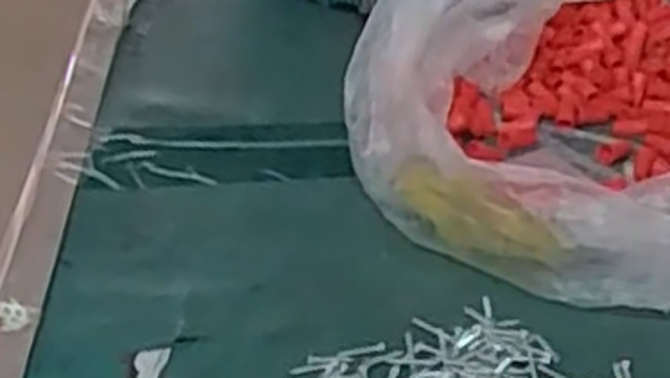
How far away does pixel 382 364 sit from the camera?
49.0 centimetres

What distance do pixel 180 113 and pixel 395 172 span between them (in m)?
0.16

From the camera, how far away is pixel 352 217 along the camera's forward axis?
59.3cm

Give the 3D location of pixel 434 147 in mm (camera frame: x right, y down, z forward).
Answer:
(48, -20, 539)

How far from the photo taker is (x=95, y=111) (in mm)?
673

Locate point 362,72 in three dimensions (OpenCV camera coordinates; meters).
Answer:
(0.016, -0.064, 0.625)

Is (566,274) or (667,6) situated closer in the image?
(566,274)

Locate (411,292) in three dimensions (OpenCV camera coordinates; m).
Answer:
(0.036, 0.049, 0.536)

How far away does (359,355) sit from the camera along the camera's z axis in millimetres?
494

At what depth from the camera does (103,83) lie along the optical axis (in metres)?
0.70

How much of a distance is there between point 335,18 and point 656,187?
1.090 ft

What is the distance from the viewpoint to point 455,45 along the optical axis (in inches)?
25.71

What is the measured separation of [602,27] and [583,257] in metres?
0.29

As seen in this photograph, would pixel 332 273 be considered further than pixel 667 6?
No

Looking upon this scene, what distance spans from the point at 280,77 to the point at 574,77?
185 millimetres

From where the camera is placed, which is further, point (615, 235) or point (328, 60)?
point (328, 60)

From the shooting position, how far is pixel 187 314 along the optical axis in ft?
1.69

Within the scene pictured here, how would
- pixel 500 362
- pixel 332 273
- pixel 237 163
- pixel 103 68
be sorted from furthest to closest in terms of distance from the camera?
pixel 103 68 → pixel 237 163 → pixel 332 273 → pixel 500 362

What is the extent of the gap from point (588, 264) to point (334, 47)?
307 millimetres

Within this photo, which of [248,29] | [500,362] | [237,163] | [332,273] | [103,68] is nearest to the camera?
[500,362]

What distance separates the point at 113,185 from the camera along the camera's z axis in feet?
1.98

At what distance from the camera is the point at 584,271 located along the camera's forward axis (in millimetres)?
517

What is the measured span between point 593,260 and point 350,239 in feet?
0.42
